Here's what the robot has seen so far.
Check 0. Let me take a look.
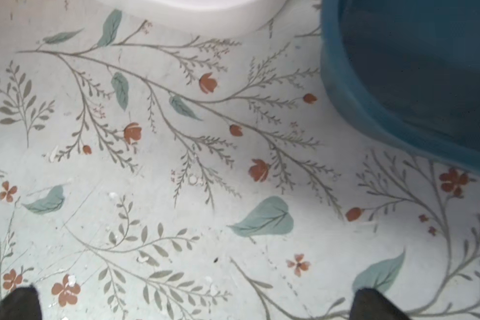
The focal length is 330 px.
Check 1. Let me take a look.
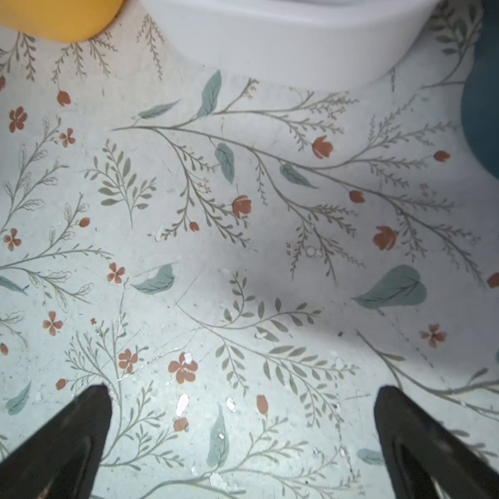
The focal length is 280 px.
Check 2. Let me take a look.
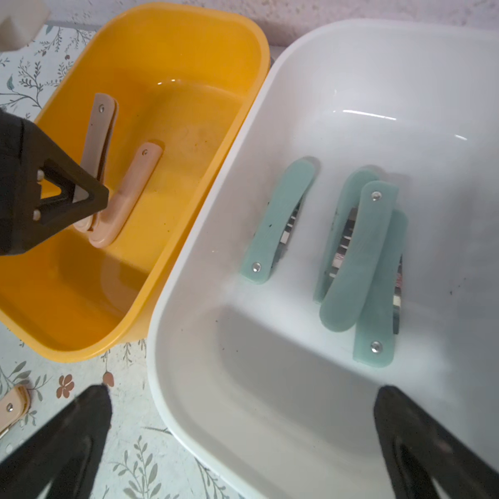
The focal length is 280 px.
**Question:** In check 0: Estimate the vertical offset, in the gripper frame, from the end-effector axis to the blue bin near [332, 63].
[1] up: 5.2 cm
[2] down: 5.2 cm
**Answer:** [1]

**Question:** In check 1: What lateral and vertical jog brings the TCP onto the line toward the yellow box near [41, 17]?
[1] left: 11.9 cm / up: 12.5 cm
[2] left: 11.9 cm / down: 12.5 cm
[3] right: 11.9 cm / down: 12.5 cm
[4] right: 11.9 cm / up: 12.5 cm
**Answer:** [1]

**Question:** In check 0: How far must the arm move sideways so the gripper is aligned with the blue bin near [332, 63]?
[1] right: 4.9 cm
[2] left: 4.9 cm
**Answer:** [1]

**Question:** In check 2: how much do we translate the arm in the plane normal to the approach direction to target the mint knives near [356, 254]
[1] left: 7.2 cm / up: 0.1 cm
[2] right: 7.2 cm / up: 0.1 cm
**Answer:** [2]

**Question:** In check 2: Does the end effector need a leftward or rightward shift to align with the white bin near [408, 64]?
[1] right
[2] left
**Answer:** [1]

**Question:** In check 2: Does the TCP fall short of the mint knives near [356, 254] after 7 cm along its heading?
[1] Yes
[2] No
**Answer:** [1]

